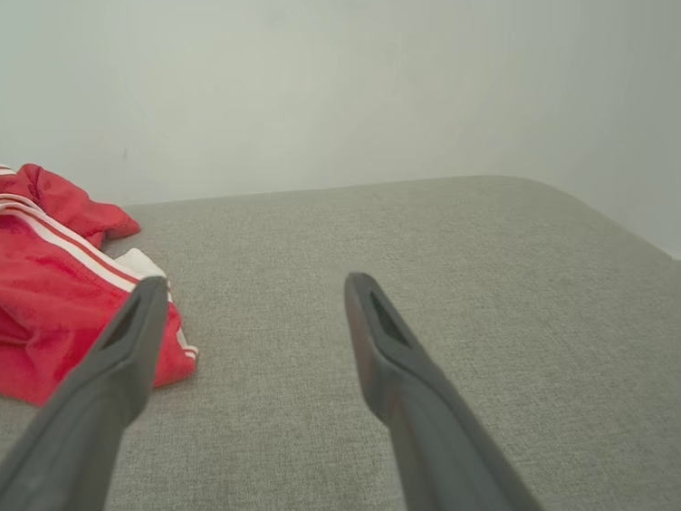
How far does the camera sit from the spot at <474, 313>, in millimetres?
302 millimetres
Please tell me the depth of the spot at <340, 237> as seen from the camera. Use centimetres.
38 centimetres
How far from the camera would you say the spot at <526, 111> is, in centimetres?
72 centimetres
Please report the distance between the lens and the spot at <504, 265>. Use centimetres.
36 centimetres
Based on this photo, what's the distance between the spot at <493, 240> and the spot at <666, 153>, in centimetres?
61 centimetres
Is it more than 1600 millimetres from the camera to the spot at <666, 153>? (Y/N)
N
